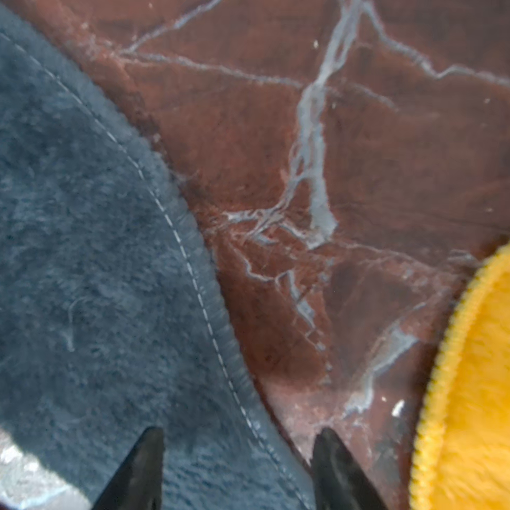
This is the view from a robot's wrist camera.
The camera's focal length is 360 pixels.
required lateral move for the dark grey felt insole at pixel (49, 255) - Left
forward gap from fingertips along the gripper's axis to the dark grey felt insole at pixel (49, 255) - 26 mm
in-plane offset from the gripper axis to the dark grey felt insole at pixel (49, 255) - Left by 54 mm, up by 39 mm
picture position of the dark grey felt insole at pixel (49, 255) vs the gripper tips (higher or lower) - Higher
